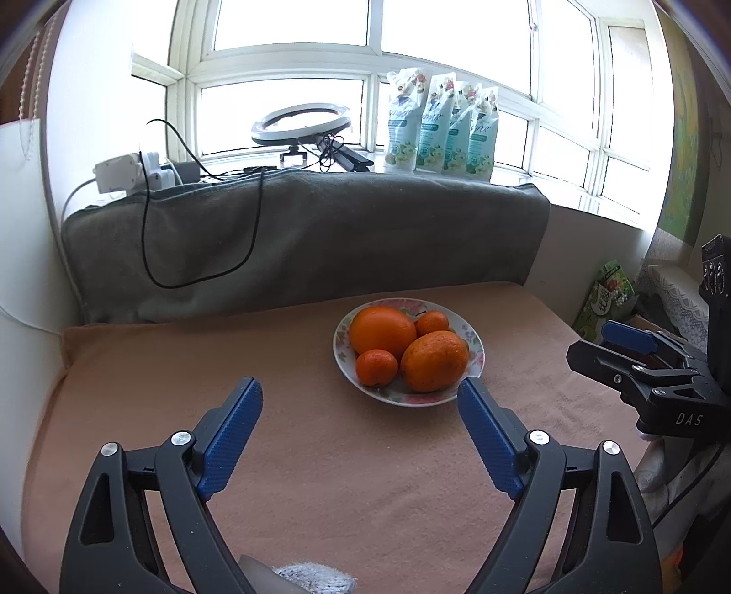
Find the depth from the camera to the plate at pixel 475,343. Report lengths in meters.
Close to 0.324 m.

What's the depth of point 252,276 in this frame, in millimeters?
Approximately 337 mm.

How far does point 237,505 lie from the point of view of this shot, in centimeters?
The camera is 17.5 cm from point 237,505.

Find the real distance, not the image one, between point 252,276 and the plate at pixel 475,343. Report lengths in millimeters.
291 mm or so.

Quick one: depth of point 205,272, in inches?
Approximately 12.8 in.

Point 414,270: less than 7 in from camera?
no

